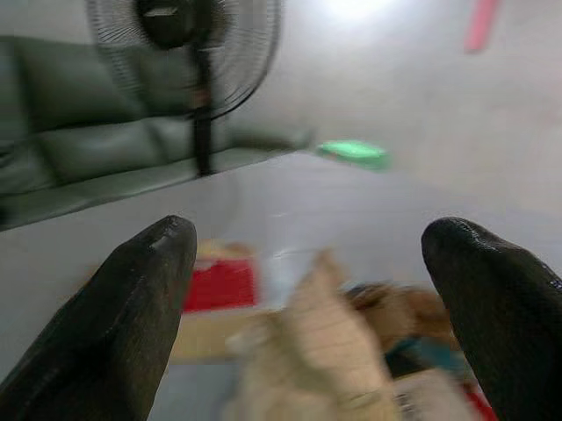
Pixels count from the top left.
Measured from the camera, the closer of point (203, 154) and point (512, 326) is point (512, 326).
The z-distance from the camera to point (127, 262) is 2.8 inches.
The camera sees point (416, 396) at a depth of 8.2 inches.
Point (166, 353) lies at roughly 3.1 inches from the camera.
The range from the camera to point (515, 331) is 2.6 inches.
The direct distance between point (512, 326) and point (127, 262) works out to 2.9 inches.
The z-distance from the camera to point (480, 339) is 3.0 inches.
